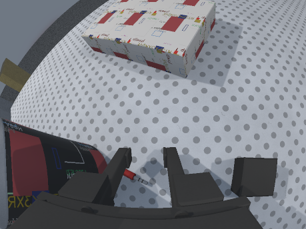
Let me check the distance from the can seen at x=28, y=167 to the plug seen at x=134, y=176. Approximately 9.0 centimetres.
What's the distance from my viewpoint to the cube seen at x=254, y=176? Roughly 7.8 centimetres from the viewpoint.
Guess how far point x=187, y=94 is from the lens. Looks like 14.1 centimetres.
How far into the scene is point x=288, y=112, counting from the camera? About 10.4 centimetres.
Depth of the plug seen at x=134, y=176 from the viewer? The depth is 12.5 centimetres.
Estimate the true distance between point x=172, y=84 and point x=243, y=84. The distance is about 7.5 centimetres.
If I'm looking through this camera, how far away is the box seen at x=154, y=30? Maybe 13.2 centimetres.
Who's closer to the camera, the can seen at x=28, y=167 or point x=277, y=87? That would be the can seen at x=28, y=167.
